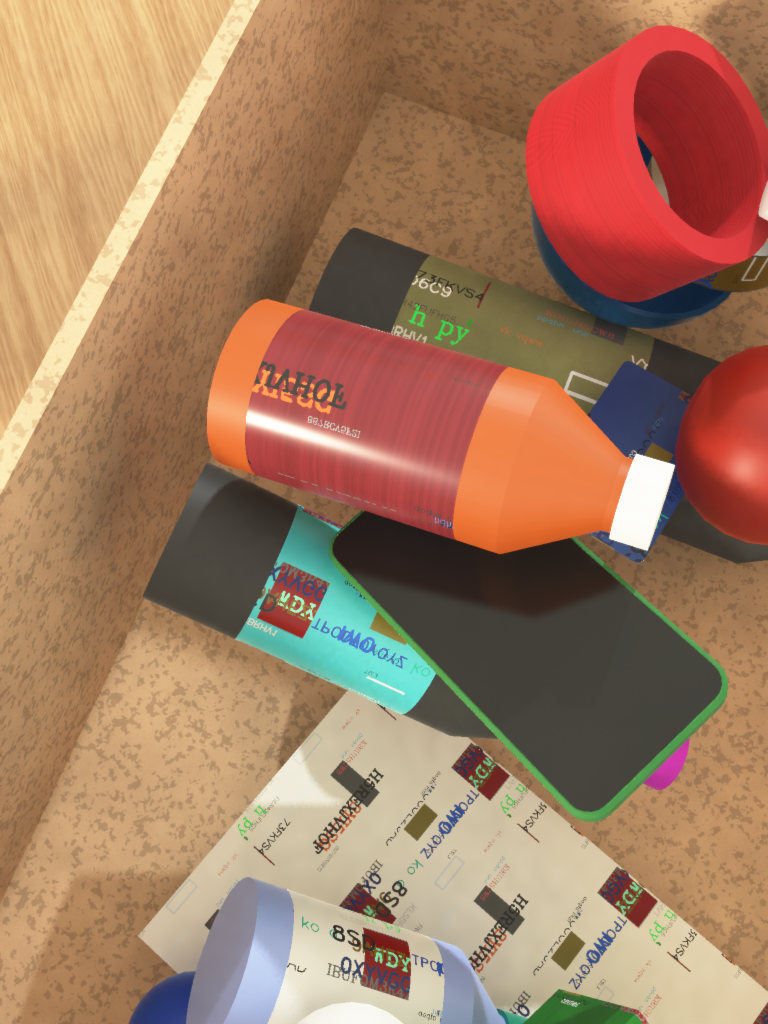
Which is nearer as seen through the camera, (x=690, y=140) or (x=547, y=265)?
(x=690, y=140)

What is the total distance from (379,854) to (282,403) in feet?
0.787

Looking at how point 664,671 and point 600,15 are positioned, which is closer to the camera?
point 664,671

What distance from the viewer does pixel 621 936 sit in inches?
20.03

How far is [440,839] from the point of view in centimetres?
51.9

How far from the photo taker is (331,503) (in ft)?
1.918

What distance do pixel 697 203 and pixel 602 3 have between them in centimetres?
11.9

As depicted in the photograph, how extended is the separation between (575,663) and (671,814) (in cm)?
19.7

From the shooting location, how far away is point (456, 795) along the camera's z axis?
1.721 feet

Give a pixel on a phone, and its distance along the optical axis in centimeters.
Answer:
(541, 653), 39.1 centimeters

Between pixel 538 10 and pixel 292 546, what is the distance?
0.998 ft

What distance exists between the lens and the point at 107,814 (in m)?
0.539

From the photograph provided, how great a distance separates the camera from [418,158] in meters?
0.643

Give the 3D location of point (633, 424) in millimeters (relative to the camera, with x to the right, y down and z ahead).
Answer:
(111, -39, 501)

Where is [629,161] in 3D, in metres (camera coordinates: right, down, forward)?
(0.090, -0.128, 0.411)

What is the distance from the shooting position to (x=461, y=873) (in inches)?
20.28

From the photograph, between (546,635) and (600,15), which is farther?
(600,15)

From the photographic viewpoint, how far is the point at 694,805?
54.5 cm
